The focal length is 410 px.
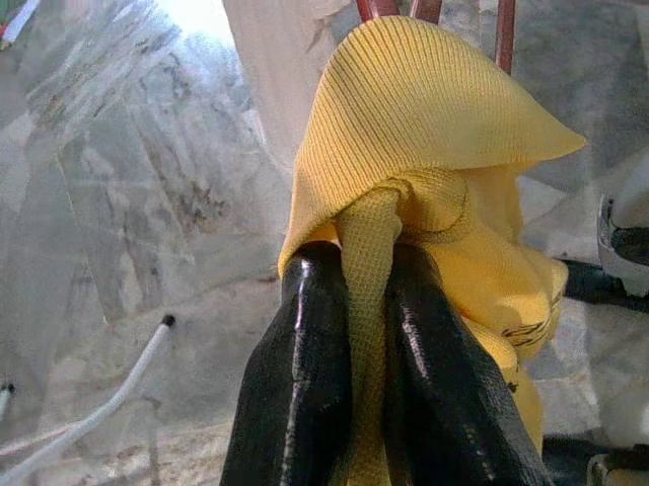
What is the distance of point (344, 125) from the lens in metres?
0.082

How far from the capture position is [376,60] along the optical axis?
82mm

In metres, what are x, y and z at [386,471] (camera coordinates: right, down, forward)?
(0.010, 0.037, 0.067)

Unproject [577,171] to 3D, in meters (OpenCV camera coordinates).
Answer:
(0.492, -0.142, 0.806)

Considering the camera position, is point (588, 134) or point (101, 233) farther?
point (101, 233)

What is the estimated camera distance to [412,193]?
0.080 metres

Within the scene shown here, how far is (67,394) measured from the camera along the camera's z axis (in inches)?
41.47

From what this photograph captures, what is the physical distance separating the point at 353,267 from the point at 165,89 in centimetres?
143.0

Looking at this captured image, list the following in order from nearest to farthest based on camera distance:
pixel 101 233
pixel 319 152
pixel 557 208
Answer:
pixel 319 152
pixel 557 208
pixel 101 233

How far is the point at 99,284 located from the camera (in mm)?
1133

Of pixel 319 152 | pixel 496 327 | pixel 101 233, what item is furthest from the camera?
pixel 101 233

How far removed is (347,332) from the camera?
6.5 centimetres

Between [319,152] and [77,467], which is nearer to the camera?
[319,152]

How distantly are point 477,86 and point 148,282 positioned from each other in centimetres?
111.6

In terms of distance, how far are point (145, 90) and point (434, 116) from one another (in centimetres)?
148.1

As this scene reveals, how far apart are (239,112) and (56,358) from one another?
837 mm

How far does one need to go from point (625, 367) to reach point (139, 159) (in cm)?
128.4

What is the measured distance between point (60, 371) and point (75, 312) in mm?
156

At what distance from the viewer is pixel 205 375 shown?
93.7 cm

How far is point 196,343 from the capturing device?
0.970 meters

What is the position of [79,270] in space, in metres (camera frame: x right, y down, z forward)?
(-0.715, 0.079, 1.178)

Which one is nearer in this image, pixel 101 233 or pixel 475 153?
pixel 475 153

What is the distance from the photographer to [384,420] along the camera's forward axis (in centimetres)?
6.7
